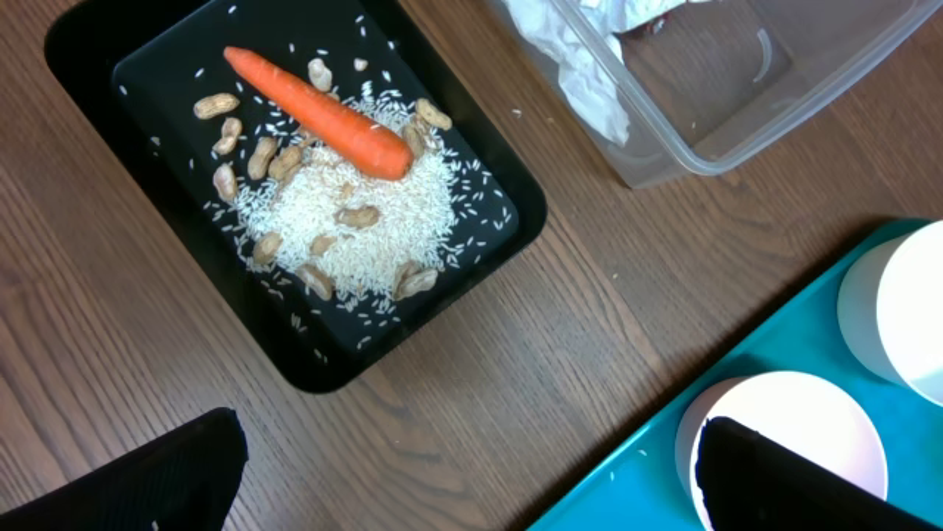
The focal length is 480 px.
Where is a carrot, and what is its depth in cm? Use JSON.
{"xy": [369, 145], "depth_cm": 28.7}
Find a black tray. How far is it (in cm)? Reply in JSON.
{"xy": [99, 59], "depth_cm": 30.3}
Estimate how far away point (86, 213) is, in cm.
30.7
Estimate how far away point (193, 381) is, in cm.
30.7
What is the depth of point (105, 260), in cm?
30.6
